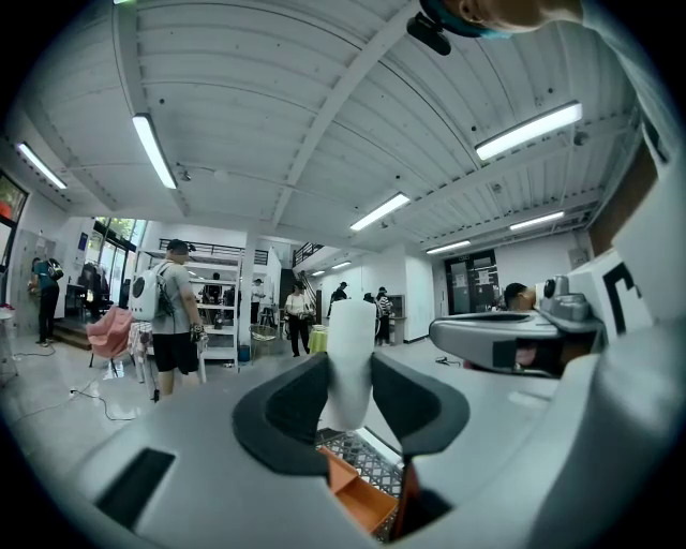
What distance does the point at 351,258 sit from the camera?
18.403ft

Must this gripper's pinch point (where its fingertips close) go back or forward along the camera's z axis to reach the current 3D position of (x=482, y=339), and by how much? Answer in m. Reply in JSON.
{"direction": "back", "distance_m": 0.022}

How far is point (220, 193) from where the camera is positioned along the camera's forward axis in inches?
87.56

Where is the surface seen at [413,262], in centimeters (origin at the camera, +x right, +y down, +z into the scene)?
(191.5, -31.6, 433.9)

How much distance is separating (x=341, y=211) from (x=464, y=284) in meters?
4.65

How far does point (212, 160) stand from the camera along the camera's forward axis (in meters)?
1.52

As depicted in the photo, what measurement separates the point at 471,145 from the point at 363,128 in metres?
1.30

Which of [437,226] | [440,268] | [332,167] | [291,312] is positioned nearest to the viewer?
[332,167]

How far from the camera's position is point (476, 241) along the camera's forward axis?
3.58 m

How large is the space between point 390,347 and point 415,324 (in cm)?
100.7

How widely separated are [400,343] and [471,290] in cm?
303.3

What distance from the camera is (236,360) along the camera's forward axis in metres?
2.25

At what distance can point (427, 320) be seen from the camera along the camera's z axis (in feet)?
14.21

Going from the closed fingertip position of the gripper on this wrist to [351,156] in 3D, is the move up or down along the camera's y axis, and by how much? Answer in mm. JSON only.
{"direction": "up", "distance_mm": 1508}

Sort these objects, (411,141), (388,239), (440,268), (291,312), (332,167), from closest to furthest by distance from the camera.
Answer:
(411,141) < (332,167) < (291,312) < (388,239) < (440,268)

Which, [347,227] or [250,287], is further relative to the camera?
[347,227]

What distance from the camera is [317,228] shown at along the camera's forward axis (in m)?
3.84

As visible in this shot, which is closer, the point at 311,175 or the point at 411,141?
the point at 411,141

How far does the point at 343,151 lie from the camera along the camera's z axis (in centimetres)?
168.0

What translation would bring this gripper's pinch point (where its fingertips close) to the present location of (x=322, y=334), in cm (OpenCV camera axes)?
(-33.0, 79.8, 206.1)

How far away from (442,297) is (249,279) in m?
5.66

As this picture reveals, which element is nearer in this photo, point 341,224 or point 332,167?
point 332,167

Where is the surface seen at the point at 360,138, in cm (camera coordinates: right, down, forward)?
(17.4, -150.3, 149.4)

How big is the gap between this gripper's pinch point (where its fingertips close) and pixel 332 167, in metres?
2.36

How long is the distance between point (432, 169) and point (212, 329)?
419.0 cm

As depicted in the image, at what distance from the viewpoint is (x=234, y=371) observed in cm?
201.4

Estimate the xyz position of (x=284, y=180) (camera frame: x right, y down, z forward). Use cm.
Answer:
(-90.5, -139.0, 214.5)
